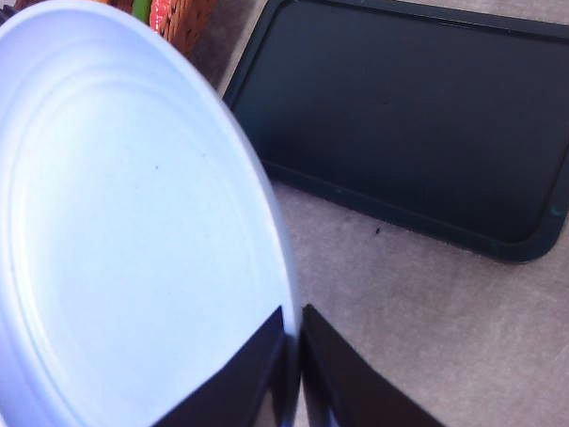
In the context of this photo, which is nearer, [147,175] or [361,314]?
[147,175]

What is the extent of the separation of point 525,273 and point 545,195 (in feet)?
0.165

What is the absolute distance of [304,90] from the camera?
34.5cm

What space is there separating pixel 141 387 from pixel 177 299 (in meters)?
0.038

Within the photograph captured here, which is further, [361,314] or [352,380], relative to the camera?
[361,314]

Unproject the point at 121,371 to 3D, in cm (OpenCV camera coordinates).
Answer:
(-6.3, 6.1, 16.6)

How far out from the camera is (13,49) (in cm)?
14.9

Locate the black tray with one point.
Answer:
[428, 122]

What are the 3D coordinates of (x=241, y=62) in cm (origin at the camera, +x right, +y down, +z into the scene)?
(-3.7, -13.1, 37.0)

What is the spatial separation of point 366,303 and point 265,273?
17.8 centimetres

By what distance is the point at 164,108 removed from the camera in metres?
0.134

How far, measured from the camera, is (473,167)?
282mm

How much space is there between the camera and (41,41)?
0.471 feet

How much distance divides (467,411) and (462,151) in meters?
0.165

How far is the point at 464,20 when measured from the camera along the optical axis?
30.7 centimetres

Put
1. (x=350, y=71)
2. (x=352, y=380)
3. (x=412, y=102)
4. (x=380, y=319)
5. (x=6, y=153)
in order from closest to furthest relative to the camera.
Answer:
1. (x=352, y=380)
2. (x=6, y=153)
3. (x=380, y=319)
4. (x=412, y=102)
5. (x=350, y=71)

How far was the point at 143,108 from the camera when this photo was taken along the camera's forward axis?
0.140m

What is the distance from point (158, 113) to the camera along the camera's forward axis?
136 mm
